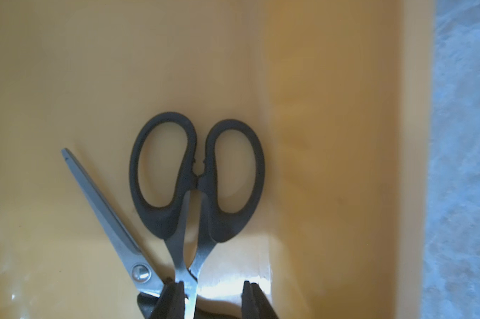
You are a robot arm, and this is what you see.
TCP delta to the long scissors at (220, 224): 0.2 cm right, 1.3 cm up, 2.0 cm forward.
